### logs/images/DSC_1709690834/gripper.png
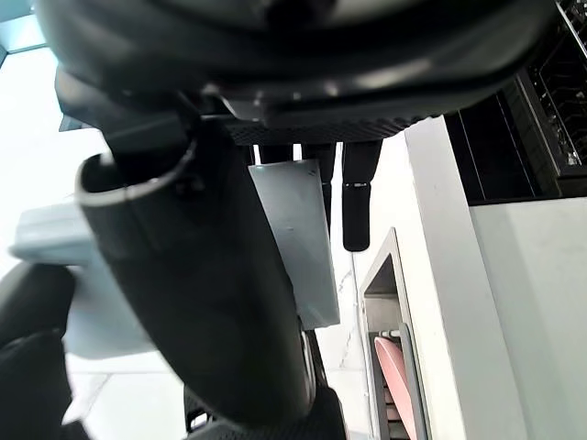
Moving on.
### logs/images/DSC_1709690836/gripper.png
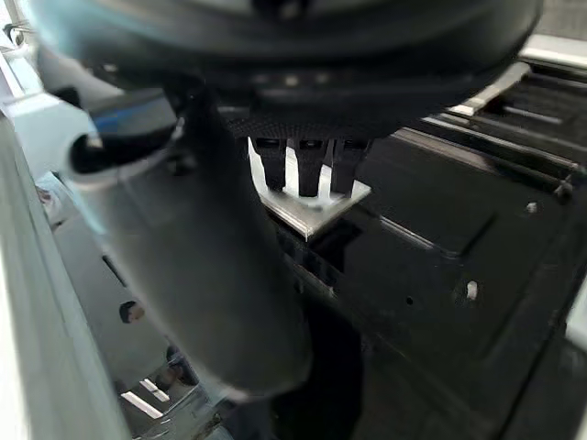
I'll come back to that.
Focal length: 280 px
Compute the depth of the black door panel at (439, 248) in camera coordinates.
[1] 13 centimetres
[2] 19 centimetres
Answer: [2] 19 centimetres
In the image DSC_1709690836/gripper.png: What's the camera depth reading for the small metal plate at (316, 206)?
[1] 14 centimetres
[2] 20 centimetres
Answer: [2] 20 centimetres
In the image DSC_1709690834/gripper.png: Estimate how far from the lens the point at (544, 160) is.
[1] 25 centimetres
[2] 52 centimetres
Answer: [1] 25 centimetres
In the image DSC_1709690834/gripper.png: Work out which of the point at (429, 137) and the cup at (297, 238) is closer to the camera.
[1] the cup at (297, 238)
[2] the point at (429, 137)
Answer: [1] the cup at (297, 238)
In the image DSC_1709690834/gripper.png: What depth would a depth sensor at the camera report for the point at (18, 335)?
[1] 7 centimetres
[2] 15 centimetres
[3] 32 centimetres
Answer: [1] 7 centimetres
